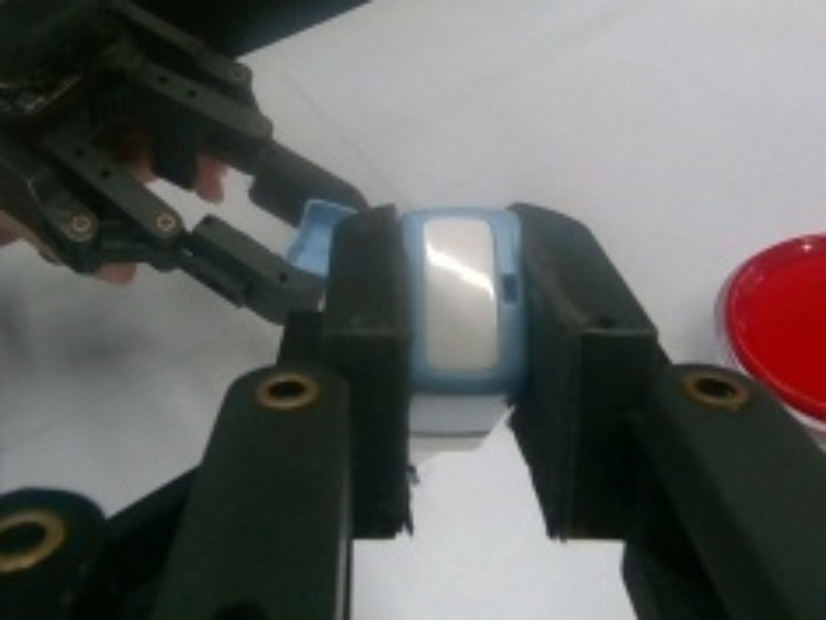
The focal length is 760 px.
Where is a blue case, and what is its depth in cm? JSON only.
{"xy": [456, 299], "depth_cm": 8.9}
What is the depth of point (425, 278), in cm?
9.1
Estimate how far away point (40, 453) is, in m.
0.292
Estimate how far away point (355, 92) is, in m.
0.447
